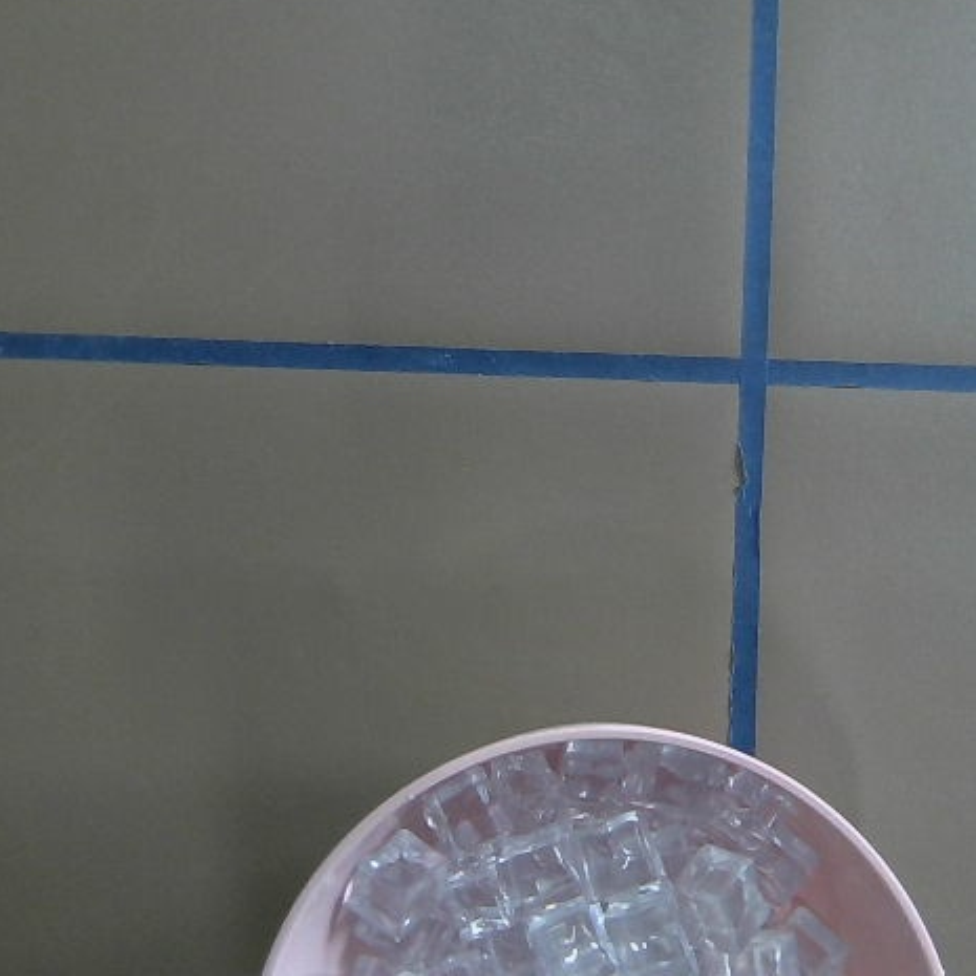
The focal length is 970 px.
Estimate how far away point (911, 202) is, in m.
0.379
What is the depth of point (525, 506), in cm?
37.4
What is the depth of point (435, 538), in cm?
37.3
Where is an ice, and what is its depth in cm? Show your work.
Pixel: (718, 882)
Edges: (689, 910), (756, 885)
Size in pixels = sqrt((756 - 689)^2 + (910 - 885)^2) = 72 px
Actual size ≈ 2.3 cm
Depth = focal length * actual size / size in pixels = 970 * 2.3 / 72 = 31.0 cm
